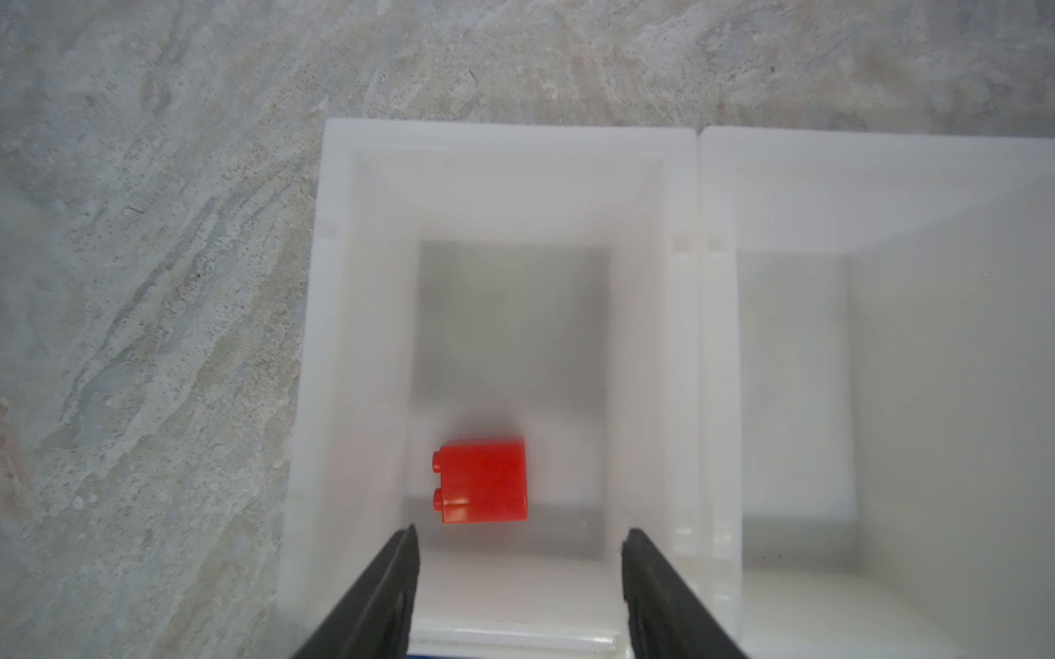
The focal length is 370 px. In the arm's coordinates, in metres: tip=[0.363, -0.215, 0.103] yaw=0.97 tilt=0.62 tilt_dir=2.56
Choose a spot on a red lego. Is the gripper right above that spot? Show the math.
Red lego: at (482, 479)
Spot straight below the gripper: (522, 479)
Error right in the picture ≈ -0.018 m
Error up in the picture ≈ 0.000 m
Picture right, in the arm's axes = (cos(yaw), sin(yaw)) = (cos(0.97), sin(0.97)) = (0.565, 0.825)
Picture up, in the arm's axes = (-sin(yaw), cos(yaw)) = (-0.825, 0.565)
Move = error right × picture right + error up × picture up = -0.018 × (0.565, 0.825) + 0.000 × (-0.825, 0.565) = (-0.010, -0.015) m
Target = tip + move = (0.363, -0.215) + (-0.010, -0.015) = (0.353, -0.230) m
Distance to move = √((-0.010)² + (-0.015)²) = 0.018 m
Lined up (within 0.02 m)? 0.018 < 0.02, so yes
